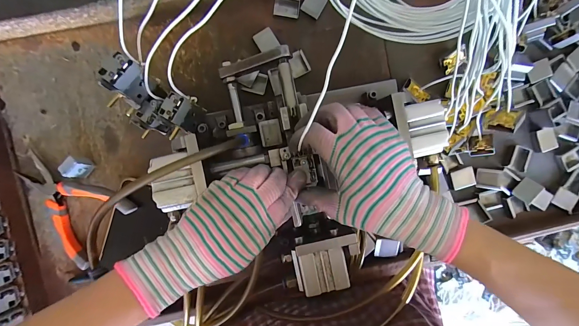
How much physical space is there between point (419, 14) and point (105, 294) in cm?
40.7

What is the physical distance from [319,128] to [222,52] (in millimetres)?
201

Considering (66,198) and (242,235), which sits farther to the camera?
(66,198)

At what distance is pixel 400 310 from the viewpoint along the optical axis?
0.995 ft

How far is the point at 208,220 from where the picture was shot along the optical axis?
242 millimetres

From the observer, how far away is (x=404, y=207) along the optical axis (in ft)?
0.771

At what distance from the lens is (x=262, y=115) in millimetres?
351

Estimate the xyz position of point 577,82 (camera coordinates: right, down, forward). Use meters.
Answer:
(0.409, -0.114, 0.397)

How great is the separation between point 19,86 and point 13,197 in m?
0.139

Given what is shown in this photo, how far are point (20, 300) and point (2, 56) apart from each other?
29.8cm

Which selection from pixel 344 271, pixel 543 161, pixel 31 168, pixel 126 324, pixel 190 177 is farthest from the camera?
pixel 543 161

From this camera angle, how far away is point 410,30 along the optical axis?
31.0cm

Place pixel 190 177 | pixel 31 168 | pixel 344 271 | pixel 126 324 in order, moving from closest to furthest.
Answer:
pixel 126 324
pixel 190 177
pixel 344 271
pixel 31 168

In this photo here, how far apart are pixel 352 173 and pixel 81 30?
0.379m

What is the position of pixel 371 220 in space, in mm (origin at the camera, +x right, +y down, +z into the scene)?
(72, 50, 244)

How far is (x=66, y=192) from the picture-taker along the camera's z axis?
340 millimetres

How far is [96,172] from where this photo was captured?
364mm

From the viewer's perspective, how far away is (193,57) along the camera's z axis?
36.5cm

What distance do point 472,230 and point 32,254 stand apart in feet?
1.624

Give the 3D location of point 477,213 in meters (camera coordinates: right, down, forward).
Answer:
(0.262, 0.070, 0.390)

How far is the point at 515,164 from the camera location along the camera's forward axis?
0.395m

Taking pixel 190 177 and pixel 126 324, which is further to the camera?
pixel 190 177

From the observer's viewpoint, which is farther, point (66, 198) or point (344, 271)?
point (66, 198)
